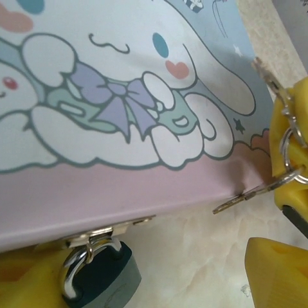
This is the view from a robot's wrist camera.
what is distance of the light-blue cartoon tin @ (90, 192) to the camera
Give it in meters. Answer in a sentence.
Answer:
It's 0.044 metres away.
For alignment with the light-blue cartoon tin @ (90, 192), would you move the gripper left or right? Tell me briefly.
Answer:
Left.
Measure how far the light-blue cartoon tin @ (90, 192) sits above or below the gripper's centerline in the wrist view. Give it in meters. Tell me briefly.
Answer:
0.047 metres up in the wrist view.
